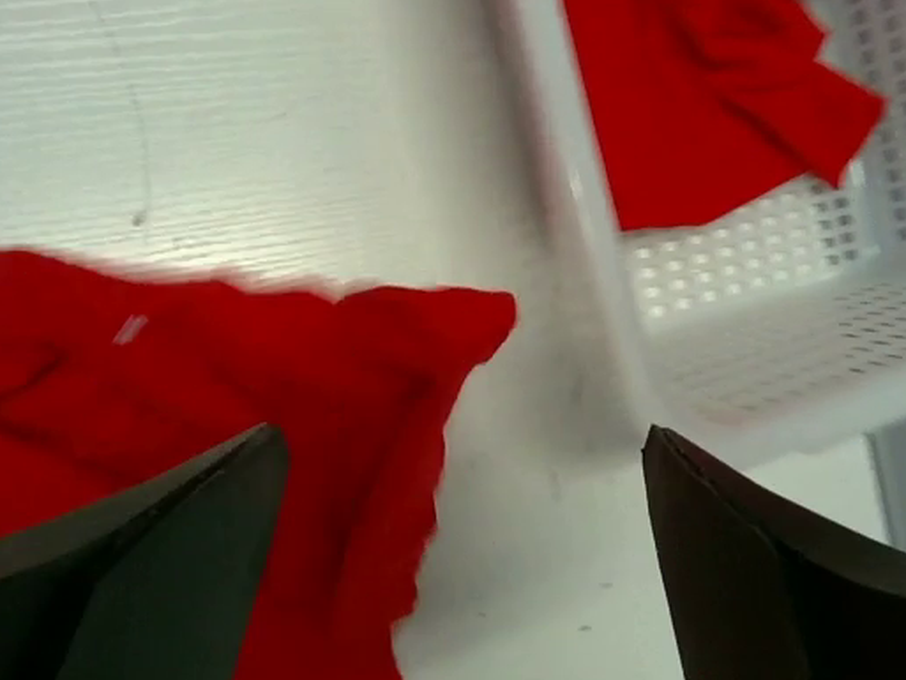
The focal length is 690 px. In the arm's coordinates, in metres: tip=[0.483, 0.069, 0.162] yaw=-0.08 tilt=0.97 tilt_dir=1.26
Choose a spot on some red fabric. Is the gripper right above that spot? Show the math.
Red fabric: pixel (78, 382)
Where the gripper would land: (366, 422)
Gap right in the image ≈ -0.104 m
Gap up in the image ≈ 0.015 m
Image right, in the arm's axes = (cos(yaw), sin(yaw)) = (cos(-0.08), sin(-0.08)) = (0.997, -0.080)
Image up, in the arm's axes = (-sin(yaw), cos(yaw)) = (0.080, 0.997)
Move = gap right × image right + gap up × image up = -0.104 × (0.997, -0.080) + 0.015 × (0.080, 0.997) = (-0.102, 0.023) m
Goal = tip + move = (0.483, 0.069) + (-0.102, 0.023) = (0.381, 0.092) m
Distance to move = √((-0.102)² + 0.023²) = 0.105 m
Lined up (within 0.02 m)? 0.105 ≥ 0.02, so no
